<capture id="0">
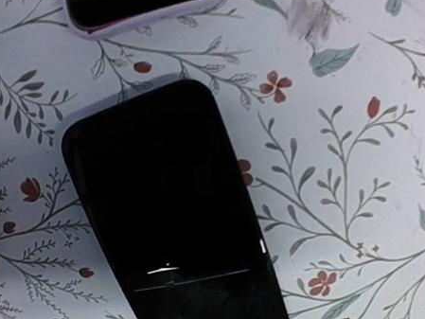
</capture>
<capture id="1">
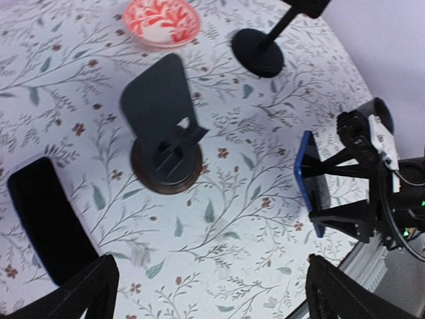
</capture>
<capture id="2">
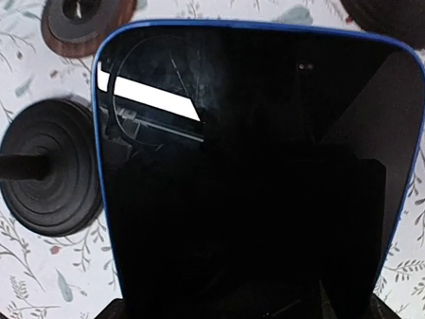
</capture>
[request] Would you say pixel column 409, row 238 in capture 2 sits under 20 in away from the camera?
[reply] Yep
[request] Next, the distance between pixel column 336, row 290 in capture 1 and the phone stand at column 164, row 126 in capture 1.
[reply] 6.9 in
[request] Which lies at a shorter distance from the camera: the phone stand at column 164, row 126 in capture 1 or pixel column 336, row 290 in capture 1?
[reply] Pixel column 336, row 290 in capture 1
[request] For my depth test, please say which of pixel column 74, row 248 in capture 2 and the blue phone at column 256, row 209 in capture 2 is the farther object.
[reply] Pixel column 74, row 248 in capture 2
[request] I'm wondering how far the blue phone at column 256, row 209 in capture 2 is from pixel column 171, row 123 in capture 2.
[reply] 1.0 in
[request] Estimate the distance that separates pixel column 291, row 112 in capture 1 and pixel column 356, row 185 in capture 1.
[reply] 8.4 in
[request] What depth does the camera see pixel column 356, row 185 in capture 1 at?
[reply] 16.0 in
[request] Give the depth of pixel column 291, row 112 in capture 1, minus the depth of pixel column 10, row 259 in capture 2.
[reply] 5.3 in
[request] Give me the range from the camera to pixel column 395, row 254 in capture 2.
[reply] 8.5 in
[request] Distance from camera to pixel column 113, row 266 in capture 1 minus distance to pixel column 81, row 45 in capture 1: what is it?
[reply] -7.6 in
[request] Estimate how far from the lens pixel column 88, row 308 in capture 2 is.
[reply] 9.5 in
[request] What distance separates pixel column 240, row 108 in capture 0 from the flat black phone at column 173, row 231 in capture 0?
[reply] 2.5 in
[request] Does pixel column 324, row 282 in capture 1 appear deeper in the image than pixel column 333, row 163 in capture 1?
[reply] Nope
